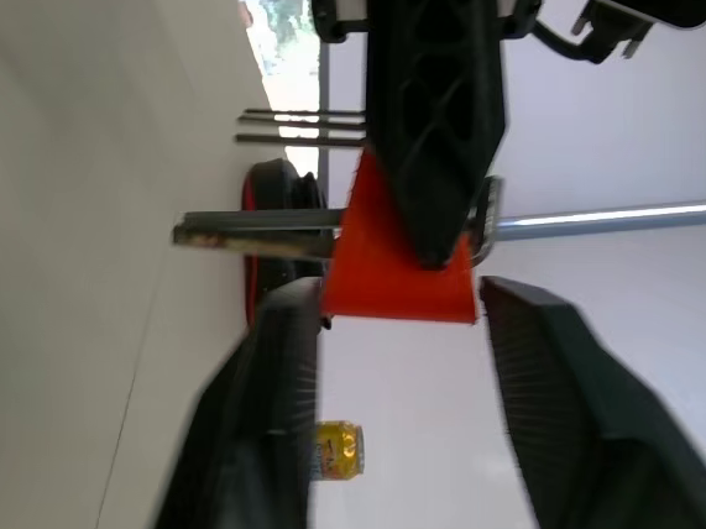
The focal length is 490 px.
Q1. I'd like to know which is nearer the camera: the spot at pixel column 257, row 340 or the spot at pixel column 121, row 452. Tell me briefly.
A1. the spot at pixel column 257, row 340

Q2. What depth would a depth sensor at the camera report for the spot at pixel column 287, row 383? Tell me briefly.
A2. About 6.9 centimeters from the camera.

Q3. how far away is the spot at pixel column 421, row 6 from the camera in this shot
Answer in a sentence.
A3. It's roughly 9.1 centimeters from the lens.

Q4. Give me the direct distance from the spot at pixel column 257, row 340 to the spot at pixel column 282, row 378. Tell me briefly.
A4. roughly 1.2 centimeters

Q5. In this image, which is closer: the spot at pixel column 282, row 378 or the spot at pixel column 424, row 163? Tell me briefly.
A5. Looks like the spot at pixel column 282, row 378.

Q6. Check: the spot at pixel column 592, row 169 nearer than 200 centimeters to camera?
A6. Yes

